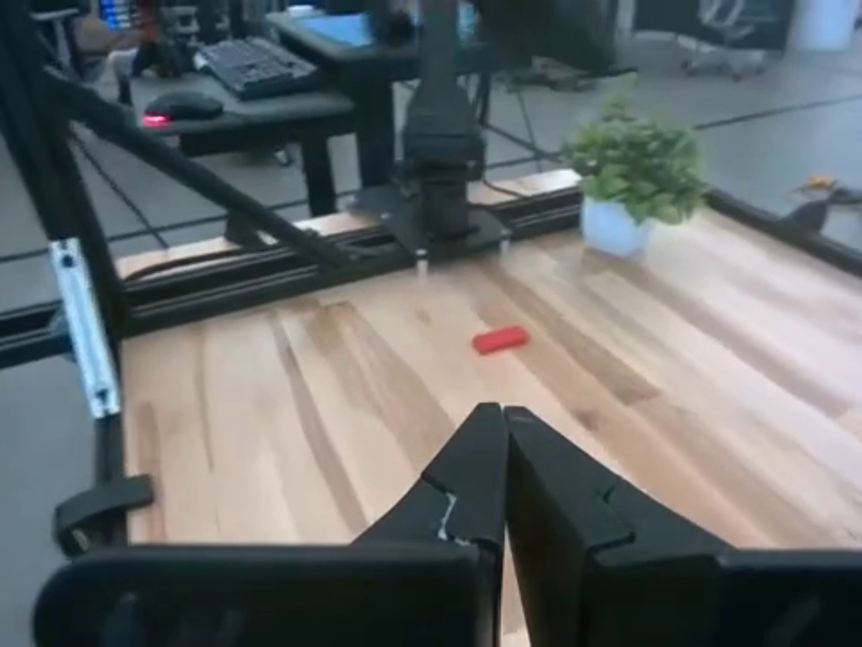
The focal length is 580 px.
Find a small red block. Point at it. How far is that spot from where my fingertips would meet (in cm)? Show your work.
Where the fingertips would meet: at (503, 426), depth ≈ 10.9 cm
Small red block: at (500, 338), depth ≈ 53.8 cm
Ahead = object depth - fingertip depth = 53.8 - 10.9 = 42.9 cm
Right of the fingertips ≈ 3.8 cm
Down from the fingertips ≈ -0.8 cm
Distance = sqrt(ahead^2 + right^2 + down^2) = sqrt(42.9^2 + 3.8^2 + (-0.8)^2) = 43.1 cm
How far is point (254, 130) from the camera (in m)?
0.973
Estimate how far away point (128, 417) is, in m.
0.466
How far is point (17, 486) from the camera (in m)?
1.490
